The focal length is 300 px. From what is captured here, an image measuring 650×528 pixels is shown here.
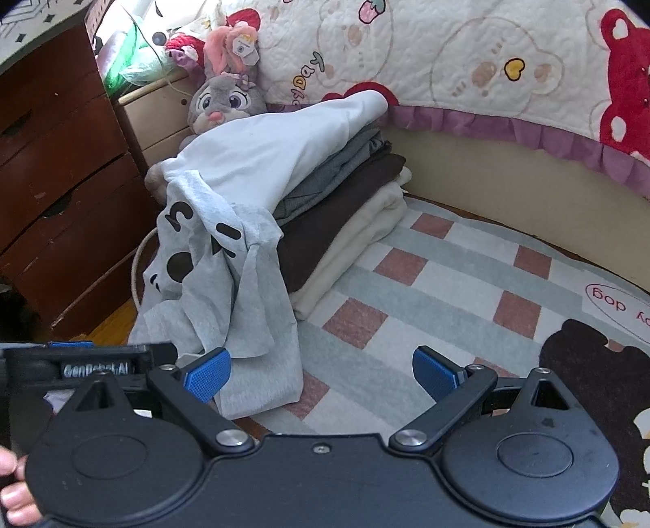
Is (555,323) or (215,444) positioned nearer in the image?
(215,444)

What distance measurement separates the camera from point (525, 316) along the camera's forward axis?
1.209 ft

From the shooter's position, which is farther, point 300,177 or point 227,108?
point 227,108

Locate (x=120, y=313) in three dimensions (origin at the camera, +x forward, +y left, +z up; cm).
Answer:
(54.8, 42.5, -5.9)

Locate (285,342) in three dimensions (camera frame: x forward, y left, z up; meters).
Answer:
(0.368, 0.042, -0.069)

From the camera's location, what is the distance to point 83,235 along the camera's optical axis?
44.3cm

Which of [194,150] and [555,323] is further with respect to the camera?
[194,150]

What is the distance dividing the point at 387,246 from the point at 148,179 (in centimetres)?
53.0

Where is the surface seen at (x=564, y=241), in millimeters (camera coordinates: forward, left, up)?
(426, -454, 83)

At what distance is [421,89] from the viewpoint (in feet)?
1.41

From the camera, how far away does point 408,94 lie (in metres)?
0.45

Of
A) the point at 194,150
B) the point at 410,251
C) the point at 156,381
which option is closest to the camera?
the point at 156,381

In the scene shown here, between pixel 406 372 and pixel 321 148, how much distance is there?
0.991 ft

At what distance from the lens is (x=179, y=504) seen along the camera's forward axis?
0.122 ft

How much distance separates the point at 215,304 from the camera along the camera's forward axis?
1.086ft

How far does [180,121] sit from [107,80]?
245 millimetres

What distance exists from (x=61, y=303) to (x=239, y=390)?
0.46m

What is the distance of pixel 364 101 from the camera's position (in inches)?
15.81

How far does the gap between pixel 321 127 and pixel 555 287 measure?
436 mm

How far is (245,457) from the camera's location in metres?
0.05

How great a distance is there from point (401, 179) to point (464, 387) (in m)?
0.51

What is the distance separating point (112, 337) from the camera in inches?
19.82

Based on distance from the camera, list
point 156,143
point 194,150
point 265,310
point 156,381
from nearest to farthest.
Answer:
1. point 156,381
2. point 265,310
3. point 194,150
4. point 156,143
